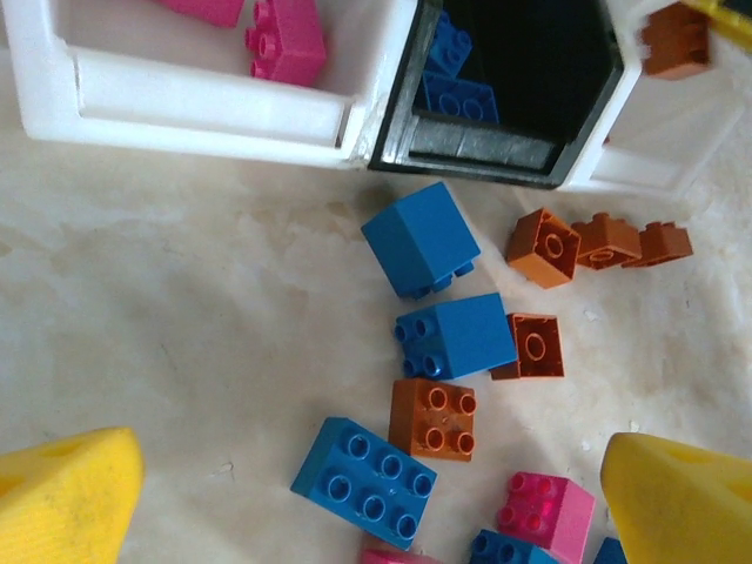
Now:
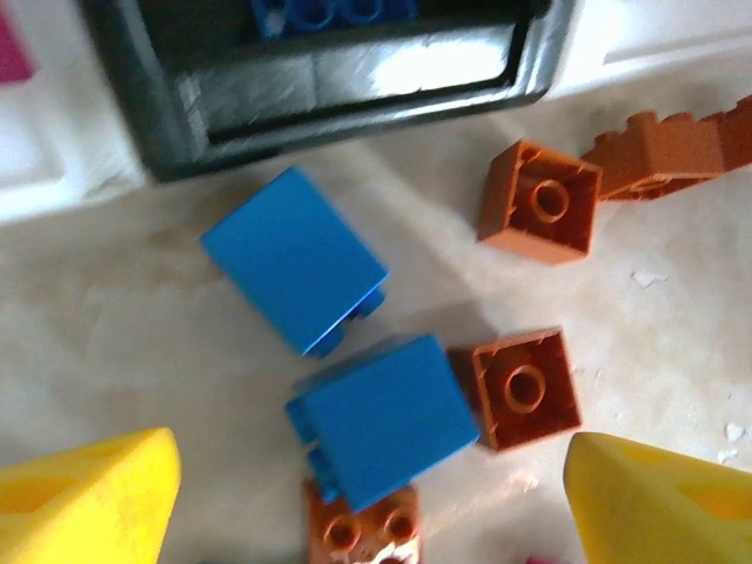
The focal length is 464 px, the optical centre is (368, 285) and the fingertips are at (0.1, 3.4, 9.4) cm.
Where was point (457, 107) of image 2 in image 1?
[517, 179]
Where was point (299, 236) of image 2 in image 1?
[440, 218]
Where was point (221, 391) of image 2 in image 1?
[355, 308]
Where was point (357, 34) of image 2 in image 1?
[484, 124]
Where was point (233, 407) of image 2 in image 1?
[361, 319]
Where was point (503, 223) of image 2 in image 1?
[531, 249]
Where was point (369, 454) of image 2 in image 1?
[464, 348]
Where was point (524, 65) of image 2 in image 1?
[554, 167]
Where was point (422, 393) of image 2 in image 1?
[492, 322]
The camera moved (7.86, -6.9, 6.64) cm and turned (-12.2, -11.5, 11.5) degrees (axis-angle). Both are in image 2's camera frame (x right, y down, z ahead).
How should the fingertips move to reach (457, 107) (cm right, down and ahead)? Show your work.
In image 1: (517, 179)
Lens distortion: small
With the camera's turn undone = (517, 179) rotated by (12.2, 11.5, -11.5) degrees = (606, 8)
Shift in x = 606 - 457 = 149 px
Pixels from centre = 606 - 368 = 238 px
Depth = (focal length × move right - pixels from centre × move ahead) / shift = (464 × 7.86 - 238 × 6.64) / 149 = (3647.04 - 1580.32) / 149 = 2066.72 / 149 = 13.9 cm
Right of the camera = (x - centre x) × depth / focal length = (457 - 368) × 13.9 / 464 = 2.7 cm
Down from the camera = (y - centre y) × depth / focal length = (107 - 285) × 13.9 / 464 = -5.3 cm
Offset = (right, down, depth) - fingertips = (2.7, -5.3, 13.9) - (0.1, 3.4, 9.4) = (2.6, -8.7, 4.5) cm
Is that point where the fingertips would close? no
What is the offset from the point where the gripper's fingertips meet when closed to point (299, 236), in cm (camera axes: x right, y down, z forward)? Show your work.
In image 1: (440, 218)
Lens distortion: small
With the camera's turn undone = (440, 218) rotated by (12.2, 11.5, -11.5) degrees = (520, 81)
Shift in x = 520 - 299 = 221 px
Pixels from centre = 520 - 368 = 152 px
Depth = (focal length × move right - pixels from centre × move ahead) / shift = (464 × 7.86 - 152 × 6.64) / 221 = (3647.04 - 1009.28) / 221 = 2637.76 / 221 = 11.9 cm
Right of the camera = (x - centre x) × depth / focal length = (299 - 368) × 11.9 / 464 = -1.8 cm
Down from the camera = (y - centre y) × depth / focal length = (236 - 285) × 11.9 / 464 = -1.3 cm
Offset = (right, down, depth) - fingertips = (-1.8, -1.3, 11.9) - (0.1, 3.4, 9.4) = (-1.9, -4.7, 2.5) cm
Is that point where the fingertips would close? no
